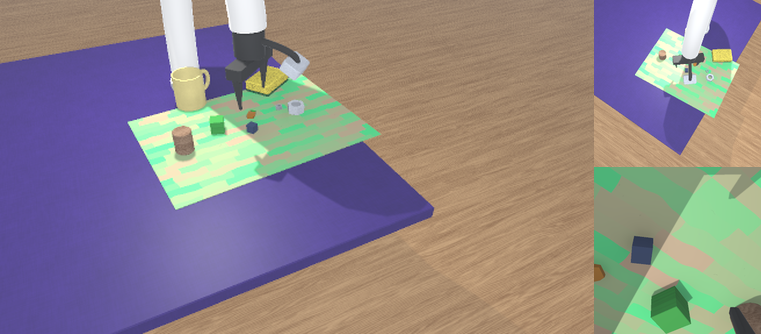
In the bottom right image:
Sideways, where's the cylinder at 757,318 compared to the fingertips?
[A] left by 12cm
[B] right by 12cm
Answer: B
How big is the gap between the gripper tips and the cube at 642,250?
[A] 8cm
[B] 12cm
Answer: A
alignment move for the block at 670,310?
[A] left by 2cm, then up by 7cm
[B] right by 2cm, then down by 7cm
[C] right by 2cm, then up by 7cm
[D] left by 2cm, then down by 7cm
Answer: B
